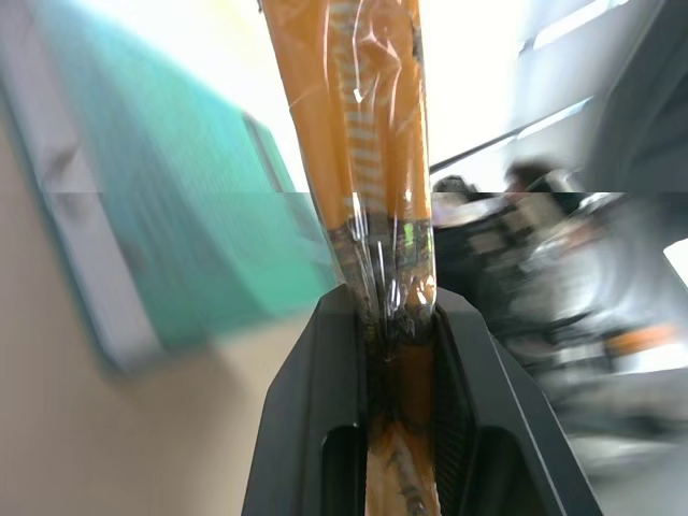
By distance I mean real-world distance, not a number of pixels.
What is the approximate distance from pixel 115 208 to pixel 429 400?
0.177 metres

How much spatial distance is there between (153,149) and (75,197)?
65 millimetres

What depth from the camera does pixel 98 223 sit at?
18.4cm

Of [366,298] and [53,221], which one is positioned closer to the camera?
[366,298]

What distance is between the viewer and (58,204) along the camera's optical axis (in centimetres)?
17.3

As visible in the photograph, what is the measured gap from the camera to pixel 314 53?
0.219 ft

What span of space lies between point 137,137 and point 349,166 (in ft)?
0.675

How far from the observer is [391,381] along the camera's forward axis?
2.94 inches

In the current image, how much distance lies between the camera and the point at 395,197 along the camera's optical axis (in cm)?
6.8

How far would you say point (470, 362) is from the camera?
6.4cm

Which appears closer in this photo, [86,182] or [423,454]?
[423,454]

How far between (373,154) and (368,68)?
1.4cm

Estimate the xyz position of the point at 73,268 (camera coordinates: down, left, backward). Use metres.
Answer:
(0.003, 0.106, -0.165)

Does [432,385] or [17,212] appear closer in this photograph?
[432,385]

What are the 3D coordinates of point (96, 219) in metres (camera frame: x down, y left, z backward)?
(-0.018, 0.108, -0.184)

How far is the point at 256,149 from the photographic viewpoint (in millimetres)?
365

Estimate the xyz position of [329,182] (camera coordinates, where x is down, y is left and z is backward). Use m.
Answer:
(-0.013, 0.002, -0.069)

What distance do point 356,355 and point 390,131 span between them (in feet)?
0.116

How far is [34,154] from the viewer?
0.573 feet

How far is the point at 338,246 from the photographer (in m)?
0.071
